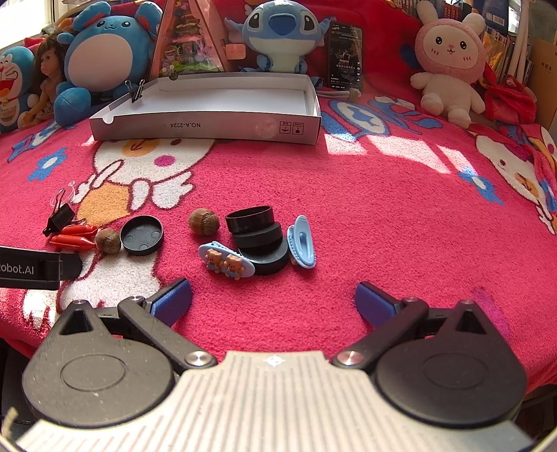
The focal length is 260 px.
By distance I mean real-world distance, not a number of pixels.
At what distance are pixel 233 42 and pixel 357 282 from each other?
1.643 ft

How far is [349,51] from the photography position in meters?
0.448

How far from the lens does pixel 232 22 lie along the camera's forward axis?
411 mm

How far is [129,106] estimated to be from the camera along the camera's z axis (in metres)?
0.346

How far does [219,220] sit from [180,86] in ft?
1.230

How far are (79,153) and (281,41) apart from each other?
370 mm

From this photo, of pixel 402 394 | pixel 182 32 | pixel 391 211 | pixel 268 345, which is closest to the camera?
pixel 402 394

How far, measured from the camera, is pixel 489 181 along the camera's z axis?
26.2cm

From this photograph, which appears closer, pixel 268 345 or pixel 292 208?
pixel 268 345

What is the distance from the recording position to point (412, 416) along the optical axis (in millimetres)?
34

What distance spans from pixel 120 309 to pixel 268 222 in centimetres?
11.1

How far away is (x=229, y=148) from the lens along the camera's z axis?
0.268 meters

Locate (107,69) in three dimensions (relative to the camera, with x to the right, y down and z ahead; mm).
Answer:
(-324, -294, 359)

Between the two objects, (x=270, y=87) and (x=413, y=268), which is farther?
(x=270, y=87)

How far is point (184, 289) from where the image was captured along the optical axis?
0.423 ft

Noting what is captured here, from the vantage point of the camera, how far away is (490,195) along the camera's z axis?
240 mm

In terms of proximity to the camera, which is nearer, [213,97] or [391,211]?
[391,211]

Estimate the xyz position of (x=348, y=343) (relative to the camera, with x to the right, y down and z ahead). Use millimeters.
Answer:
(40, 66, 125)

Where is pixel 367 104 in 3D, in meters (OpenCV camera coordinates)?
(0.165, -0.208, 0.409)

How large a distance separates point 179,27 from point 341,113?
35.5cm

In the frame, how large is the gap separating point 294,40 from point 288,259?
1.329 feet

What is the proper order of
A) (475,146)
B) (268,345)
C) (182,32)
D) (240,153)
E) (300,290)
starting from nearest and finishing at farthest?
(268,345)
(300,290)
(240,153)
(475,146)
(182,32)

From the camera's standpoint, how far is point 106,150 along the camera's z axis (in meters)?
0.267
